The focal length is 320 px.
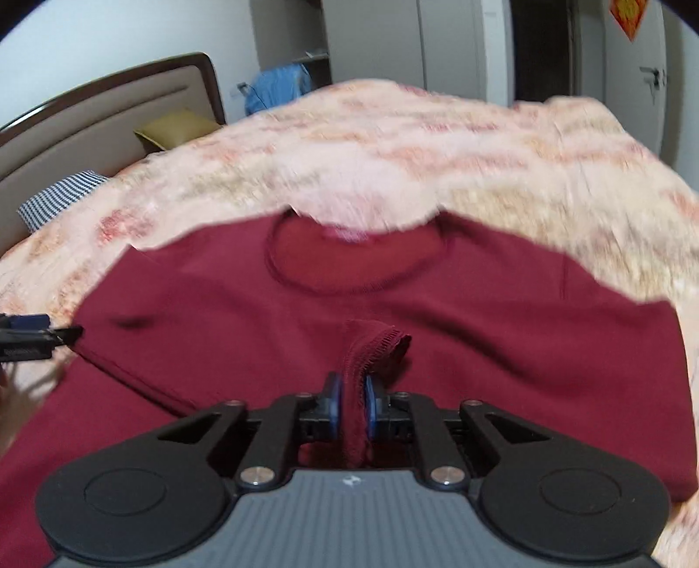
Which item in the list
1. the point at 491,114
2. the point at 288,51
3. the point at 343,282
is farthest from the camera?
the point at 288,51

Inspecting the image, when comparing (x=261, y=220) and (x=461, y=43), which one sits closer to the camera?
(x=261, y=220)

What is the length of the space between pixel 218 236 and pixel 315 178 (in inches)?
7.30

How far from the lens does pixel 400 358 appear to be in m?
0.162

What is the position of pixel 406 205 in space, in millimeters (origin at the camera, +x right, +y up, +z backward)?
(57, 107, -346)

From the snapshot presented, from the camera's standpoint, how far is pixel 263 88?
2.070 metres

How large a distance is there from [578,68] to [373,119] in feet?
11.292

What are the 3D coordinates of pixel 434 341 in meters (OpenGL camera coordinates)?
(0.045, -0.022, -0.179)

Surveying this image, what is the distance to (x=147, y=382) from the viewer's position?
0.177 meters

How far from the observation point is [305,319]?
0.701 ft

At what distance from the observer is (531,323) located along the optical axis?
172mm

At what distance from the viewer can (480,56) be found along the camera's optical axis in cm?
176.9

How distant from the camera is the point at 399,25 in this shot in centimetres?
181.2

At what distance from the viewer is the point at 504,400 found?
0.138 m

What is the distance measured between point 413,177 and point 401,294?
263mm

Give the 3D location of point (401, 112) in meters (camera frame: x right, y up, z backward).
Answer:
(0.149, 0.601, -0.896)

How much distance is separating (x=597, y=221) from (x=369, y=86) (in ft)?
4.293

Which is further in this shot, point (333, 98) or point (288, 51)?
point (288, 51)

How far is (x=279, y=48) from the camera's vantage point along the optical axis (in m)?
2.190

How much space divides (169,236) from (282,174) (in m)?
0.213

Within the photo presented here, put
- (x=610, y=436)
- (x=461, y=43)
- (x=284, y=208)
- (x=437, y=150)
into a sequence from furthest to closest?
(x=461, y=43) > (x=437, y=150) > (x=284, y=208) > (x=610, y=436)

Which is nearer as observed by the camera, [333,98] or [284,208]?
[284,208]

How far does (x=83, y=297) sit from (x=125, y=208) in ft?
1.080
